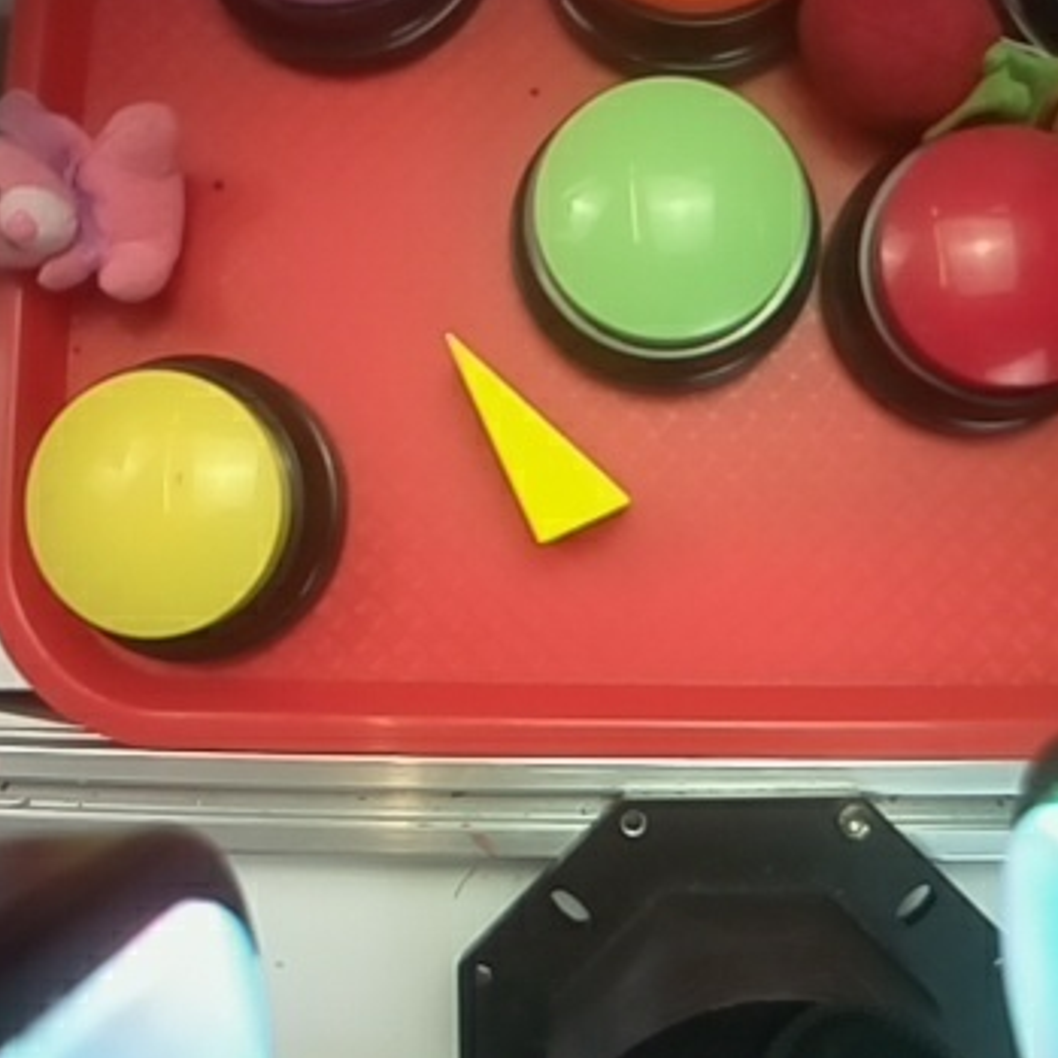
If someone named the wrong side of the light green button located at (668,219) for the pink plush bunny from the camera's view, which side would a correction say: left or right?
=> left
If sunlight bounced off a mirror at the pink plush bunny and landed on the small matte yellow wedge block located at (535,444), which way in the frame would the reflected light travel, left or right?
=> right
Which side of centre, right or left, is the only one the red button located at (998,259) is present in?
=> right
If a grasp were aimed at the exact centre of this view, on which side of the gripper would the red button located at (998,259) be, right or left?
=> right
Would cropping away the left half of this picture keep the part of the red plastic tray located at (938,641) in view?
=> yes
